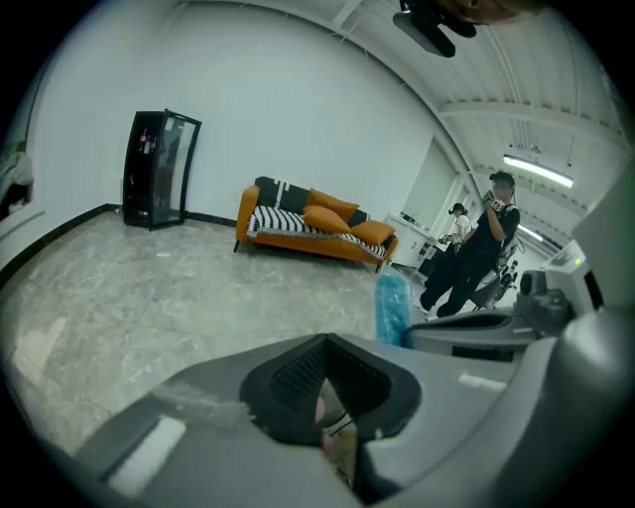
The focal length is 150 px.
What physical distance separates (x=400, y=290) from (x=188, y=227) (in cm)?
182.5

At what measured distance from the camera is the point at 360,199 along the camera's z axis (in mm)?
1971

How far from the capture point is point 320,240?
1315 mm

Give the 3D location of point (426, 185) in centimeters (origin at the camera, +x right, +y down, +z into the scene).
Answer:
(195.8, -142.8, 234.4)

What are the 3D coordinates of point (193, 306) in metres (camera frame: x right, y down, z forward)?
(-0.664, 0.238, 0.615)

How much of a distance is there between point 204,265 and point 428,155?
3.476 m

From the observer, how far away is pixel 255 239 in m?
1.126

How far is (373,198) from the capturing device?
2.024 metres

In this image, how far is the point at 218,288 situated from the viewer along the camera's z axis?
0.790 metres

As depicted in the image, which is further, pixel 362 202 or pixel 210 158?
pixel 362 202

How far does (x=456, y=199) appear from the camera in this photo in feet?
8.728

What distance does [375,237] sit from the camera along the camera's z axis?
145.5 centimetres

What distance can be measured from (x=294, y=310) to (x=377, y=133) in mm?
2222

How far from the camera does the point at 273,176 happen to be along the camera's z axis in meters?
1.467

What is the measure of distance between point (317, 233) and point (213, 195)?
4.024 feet

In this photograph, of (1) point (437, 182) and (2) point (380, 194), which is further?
(1) point (437, 182)

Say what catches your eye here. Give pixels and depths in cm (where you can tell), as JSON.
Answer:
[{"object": "black glass cabinet", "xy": [157, 170]}, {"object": "blue bag", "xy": [392, 311], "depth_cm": 13.1}]

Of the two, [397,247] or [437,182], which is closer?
[397,247]
